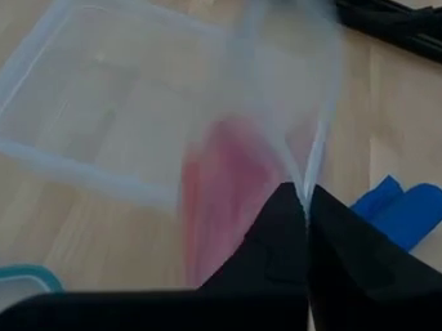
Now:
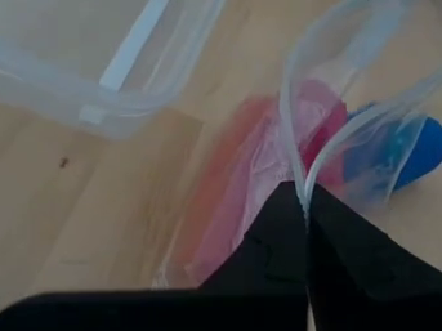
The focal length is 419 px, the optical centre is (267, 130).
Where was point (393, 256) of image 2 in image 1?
on the gripper
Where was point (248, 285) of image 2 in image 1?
on the gripper
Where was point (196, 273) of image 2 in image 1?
hidden
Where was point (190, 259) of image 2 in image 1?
hidden
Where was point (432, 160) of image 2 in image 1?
[439, 216]
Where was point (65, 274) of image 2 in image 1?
hidden
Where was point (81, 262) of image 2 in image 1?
hidden
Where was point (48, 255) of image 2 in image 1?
hidden
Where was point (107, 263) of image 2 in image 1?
hidden
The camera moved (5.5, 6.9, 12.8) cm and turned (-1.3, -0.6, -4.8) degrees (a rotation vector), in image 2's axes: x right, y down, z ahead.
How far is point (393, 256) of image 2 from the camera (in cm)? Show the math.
Same point in image 1: it moves with the camera, so can't triangulate
Depth ≈ 6.8 cm
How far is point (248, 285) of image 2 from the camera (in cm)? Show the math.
Same point in image 1: it moves with the camera, so can't triangulate
Depth ≈ 5.9 cm
